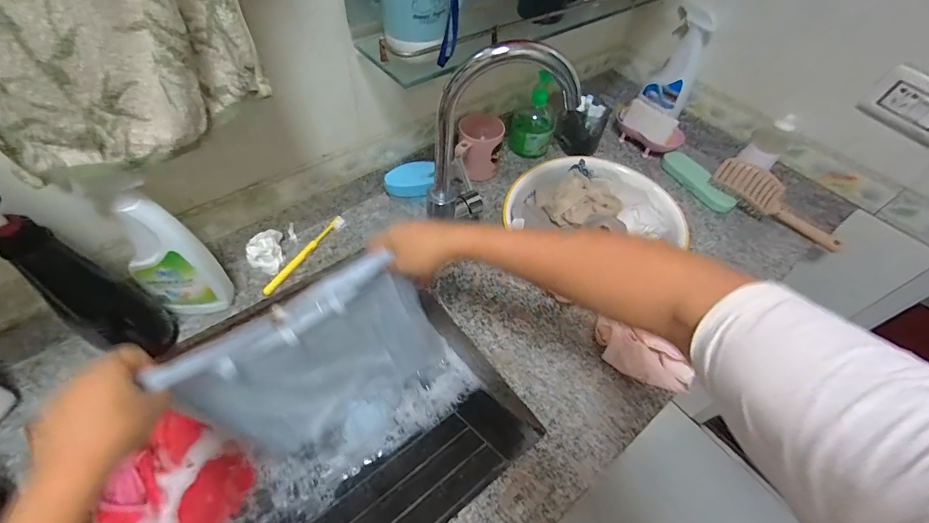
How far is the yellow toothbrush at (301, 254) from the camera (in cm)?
65.7
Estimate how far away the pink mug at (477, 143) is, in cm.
78.9
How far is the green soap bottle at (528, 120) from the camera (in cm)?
80.3
